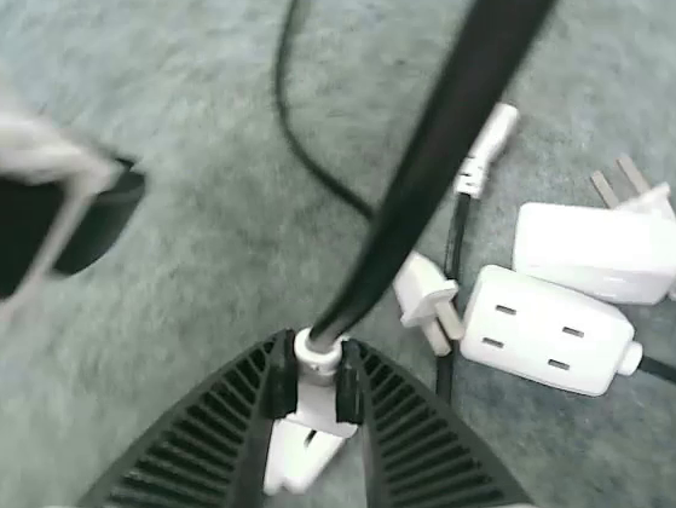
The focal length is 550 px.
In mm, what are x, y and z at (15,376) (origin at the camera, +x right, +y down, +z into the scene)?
(-126, 48, 214)

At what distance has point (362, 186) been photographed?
22.0cm

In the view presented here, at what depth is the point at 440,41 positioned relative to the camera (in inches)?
9.22

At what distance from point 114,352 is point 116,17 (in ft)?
0.50

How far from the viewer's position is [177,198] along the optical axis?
8.93 inches

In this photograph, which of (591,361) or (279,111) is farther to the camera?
(279,111)

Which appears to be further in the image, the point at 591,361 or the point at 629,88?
the point at 629,88

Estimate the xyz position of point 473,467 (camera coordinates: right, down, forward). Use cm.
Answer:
(2.2, 3.5, 9.1)

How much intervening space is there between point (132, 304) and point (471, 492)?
0.552 feet

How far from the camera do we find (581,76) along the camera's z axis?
0.22 meters

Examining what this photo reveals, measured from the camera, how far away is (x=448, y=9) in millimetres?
238

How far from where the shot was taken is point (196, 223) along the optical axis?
0.22 meters

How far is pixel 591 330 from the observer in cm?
17.8

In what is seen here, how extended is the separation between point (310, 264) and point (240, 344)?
4.1cm

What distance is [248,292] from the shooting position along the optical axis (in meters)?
0.21

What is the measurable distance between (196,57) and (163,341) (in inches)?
4.90

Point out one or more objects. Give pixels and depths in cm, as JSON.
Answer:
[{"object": "white held plug", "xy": [304, 438], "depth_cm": 18.9}, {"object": "white pronged block", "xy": [602, 252], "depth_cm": 18.1}, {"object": "loose plug", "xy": [421, 290], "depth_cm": 19.3}, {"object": "white outlet", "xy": [548, 329], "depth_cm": 18.0}]
